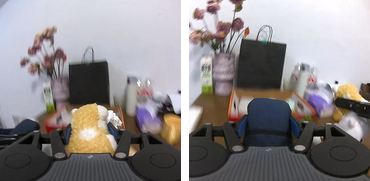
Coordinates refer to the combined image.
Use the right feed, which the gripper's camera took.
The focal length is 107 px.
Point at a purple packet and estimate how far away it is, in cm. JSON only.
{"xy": [321, 102], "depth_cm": 50.6}
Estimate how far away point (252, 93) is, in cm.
53.6
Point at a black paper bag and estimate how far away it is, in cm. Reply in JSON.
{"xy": [261, 65], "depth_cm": 56.3}
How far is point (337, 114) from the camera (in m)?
0.459
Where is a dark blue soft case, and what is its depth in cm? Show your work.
Location: (268, 118)
Endpoints: (246, 122), (290, 122)
Apparent size = 290 − 246 = 44 px
Actual size ≈ 5.2 cm
Distance = focal length × actual size ÷ apparent size = 107 × 5.2 ÷ 44 = 12.6 cm
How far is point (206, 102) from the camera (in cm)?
48.3
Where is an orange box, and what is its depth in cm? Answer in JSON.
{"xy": [231, 107], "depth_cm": 38.3}
